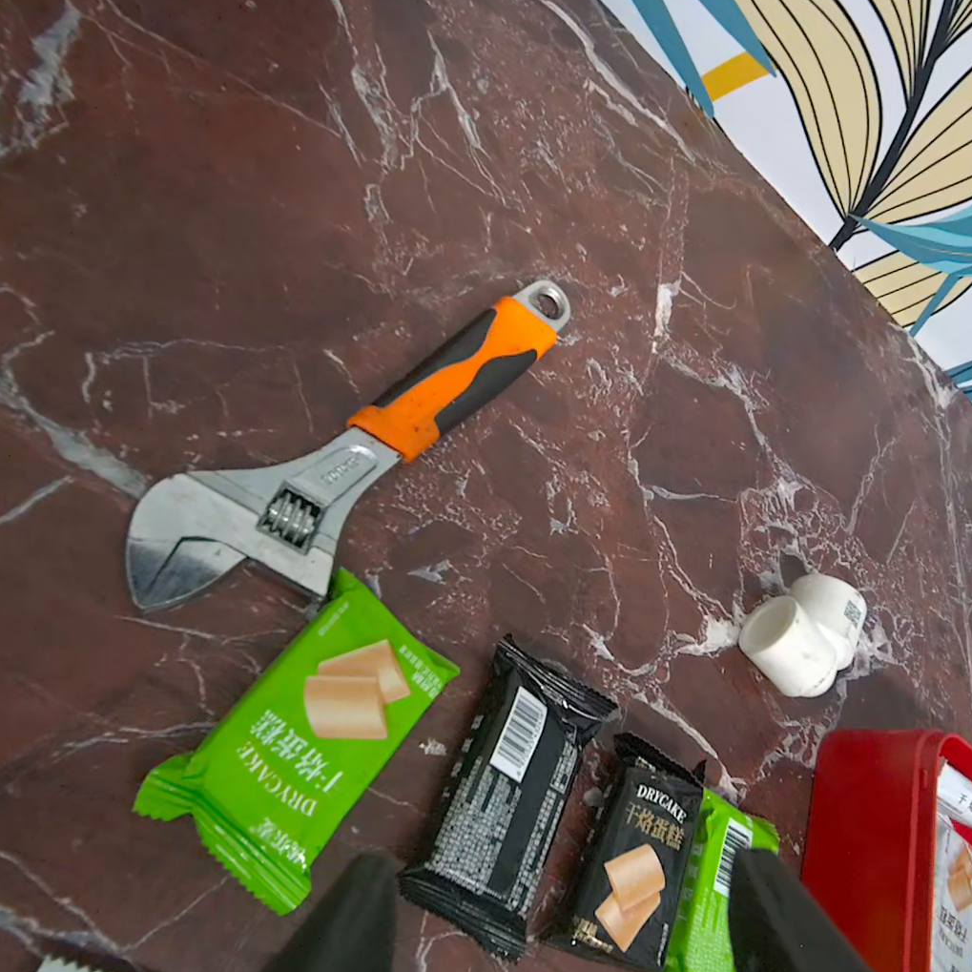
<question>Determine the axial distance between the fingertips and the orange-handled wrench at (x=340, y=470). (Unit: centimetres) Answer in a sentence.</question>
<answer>For the fingertips to be even with the orange-handled wrench at (x=340, y=470), the arm must advance 13.7 centimetres.</answer>
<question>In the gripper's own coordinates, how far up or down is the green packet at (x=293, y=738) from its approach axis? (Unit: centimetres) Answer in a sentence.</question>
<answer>The up/down move of the end effector in its own frame that lines it up with the green packet at (x=293, y=738) is 5.1 centimetres down.</answer>
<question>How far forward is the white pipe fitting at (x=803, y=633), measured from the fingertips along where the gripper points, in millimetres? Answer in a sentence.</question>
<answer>In the pointing direction, the distance still to close between the jaws and the white pipe fitting at (x=803, y=633) is 178 millimetres.</answer>
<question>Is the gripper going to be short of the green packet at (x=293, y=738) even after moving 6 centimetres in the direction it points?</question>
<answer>Yes</answer>
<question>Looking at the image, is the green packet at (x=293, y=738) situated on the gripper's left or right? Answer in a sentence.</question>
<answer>With respect to the fingers, the green packet at (x=293, y=738) is located on the left.</answer>
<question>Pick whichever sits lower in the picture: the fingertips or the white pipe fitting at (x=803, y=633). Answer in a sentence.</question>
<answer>In the picture, the fingertips appear lower than the white pipe fitting at (x=803, y=633).</answer>
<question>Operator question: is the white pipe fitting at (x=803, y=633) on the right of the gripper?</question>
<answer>Yes</answer>
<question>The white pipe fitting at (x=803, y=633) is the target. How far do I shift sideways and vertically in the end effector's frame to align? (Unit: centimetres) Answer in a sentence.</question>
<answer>To center the white pipe fitting at (x=803, y=633) on the tool axis, the gripper moves 11.2 centimetres to the right and 9.2 centimetres down.</answer>
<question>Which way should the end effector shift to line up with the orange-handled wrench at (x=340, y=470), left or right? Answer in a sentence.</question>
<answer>Horizontally, the orange-handled wrench at (x=340, y=470) is offset from the gripper to the left.</answer>
